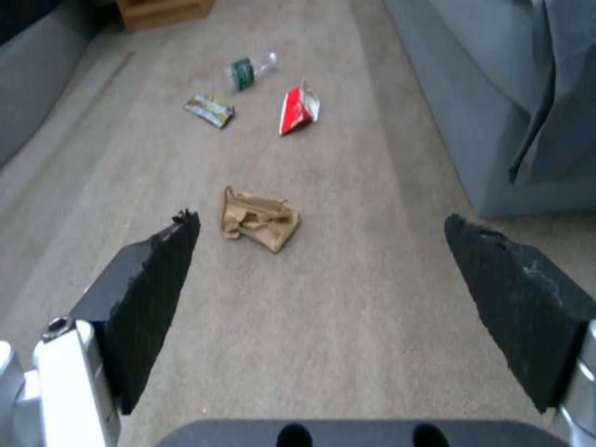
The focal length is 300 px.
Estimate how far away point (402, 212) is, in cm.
57.9
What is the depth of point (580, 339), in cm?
7.1
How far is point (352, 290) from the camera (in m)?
0.500
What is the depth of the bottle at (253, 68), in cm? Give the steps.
Real size ~ 17.3 cm
Edge pixels: (228, 81), (277, 57)
Size in pixels = sqrt((277 - 228)**2 + (81 - 57)**2) = 55 px
Distance = focal length * real size / size in pixels = 300 * 17.3 / 55 = 94.4 cm
